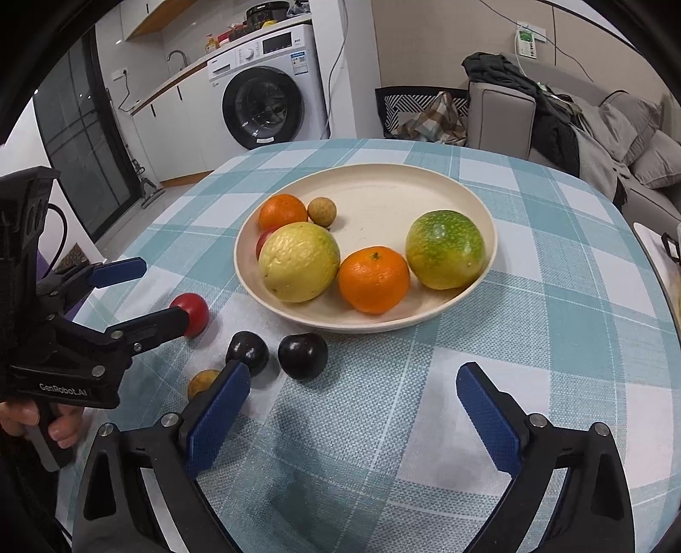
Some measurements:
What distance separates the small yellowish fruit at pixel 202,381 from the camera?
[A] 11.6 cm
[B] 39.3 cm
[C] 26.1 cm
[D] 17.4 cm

[A]

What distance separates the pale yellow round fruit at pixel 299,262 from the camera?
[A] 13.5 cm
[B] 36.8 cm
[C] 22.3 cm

[A]

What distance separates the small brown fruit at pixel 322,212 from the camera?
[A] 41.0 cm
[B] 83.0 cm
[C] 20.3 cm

[C]

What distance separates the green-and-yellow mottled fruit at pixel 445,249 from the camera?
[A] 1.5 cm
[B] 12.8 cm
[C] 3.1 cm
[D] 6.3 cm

[B]

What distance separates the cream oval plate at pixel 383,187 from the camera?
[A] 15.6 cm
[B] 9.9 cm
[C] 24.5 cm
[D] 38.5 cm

[C]

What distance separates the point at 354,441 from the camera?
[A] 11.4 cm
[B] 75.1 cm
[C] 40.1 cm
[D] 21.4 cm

[A]

